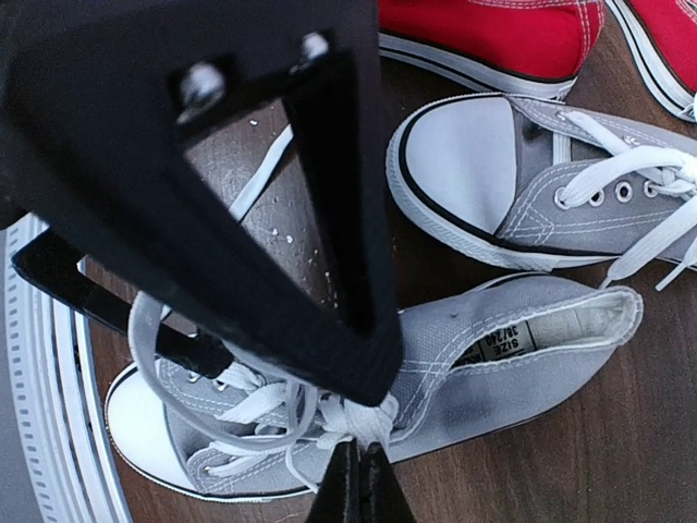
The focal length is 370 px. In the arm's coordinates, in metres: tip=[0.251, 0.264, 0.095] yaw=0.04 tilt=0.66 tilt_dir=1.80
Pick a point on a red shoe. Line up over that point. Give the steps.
Red shoe: pixel (509, 46)
Where the gripper would land: (384, 406)
Offset right in the picture ≈ 0.075 m
Offset up in the picture ≈ 0.174 m
Picture right, in the arm's axes = (cos(yaw), sin(yaw)) = (cos(0.04), sin(0.04)) = (0.999, 0.040)
Picture up, in the arm's axes = (-sin(yaw), cos(yaw)) = (-0.040, 0.999)
Move = offset right × picture right + offset up × picture up = 0.075 × (0.999, 0.040) + 0.174 × (-0.040, 0.999) = (0.068, 0.177) m
Goal = tip + move = (0.251, 0.264) + (0.068, 0.177) = (0.319, 0.441) m
Length of the move = √(0.068² + 0.177²) = 0.190 m
Lined up before moving (within 0.02 m)? 0.190 ≥ 0.02, so no
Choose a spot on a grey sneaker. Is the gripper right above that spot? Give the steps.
Grey sneaker: pixel (524, 182)
Where the gripper would land: (384, 406)
Offset right in the picture ≈ 0.065 m
Offset up in the picture ≈ 0.093 m
Picture right, in the arm's axes = (cos(yaw), sin(yaw)) = (cos(0.04), sin(0.04)) = (0.999, 0.040)
Picture up, in the arm's axes = (-sin(yaw), cos(yaw)) = (-0.040, 0.999)
Move = offset right × picture right + offset up × picture up = 0.065 × (0.999, 0.040) + 0.093 × (-0.040, 0.999) = (0.061, 0.096) m
Goal = tip + move = (0.251, 0.264) + (0.061, 0.096) = (0.312, 0.360) m
Length of the move = √(0.061² + 0.096²) = 0.114 m
Lined up (within 0.02 m)? 0.114 ≥ 0.02, so no
